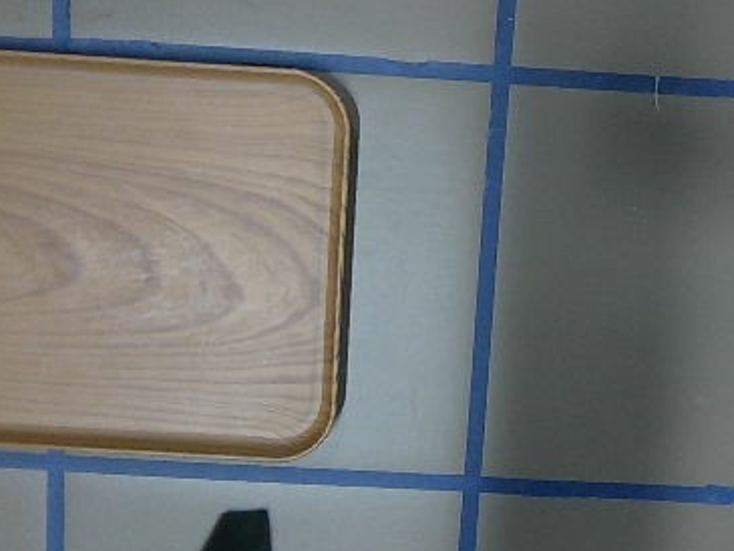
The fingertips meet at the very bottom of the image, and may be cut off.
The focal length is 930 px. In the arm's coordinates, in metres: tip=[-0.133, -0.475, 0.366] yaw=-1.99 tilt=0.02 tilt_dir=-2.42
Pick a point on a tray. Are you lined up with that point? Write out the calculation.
Tray: at (91, 250)
Where the gripper would land: (487, 221)
Error right in the image ~ -0.223 m
Error up in the image ~ -0.014 m
Image right, in the arm's axes = (cos(yaw), sin(yaw)) = (cos(-1.99), sin(-1.99)) = (-0.407, -0.913)
Image up, in the arm's axes = (-sin(yaw), cos(yaw)) = (0.913, -0.407)
Move = error right * image right + error up * image up = -0.223 * (-0.407, -0.913) + (-0.014) * (0.913, -0.407) = (0.078, 0.209) m
Target = tip + move = (-0.133, -0.475) + (0.078, 0.209) = (-0.055, -0.266) m
Length of the move = sqrt(0.078**2 + 0.209**2) = 0.223 m
Lined up (within 0.02 m)? 0.223 >= 0.02, so no
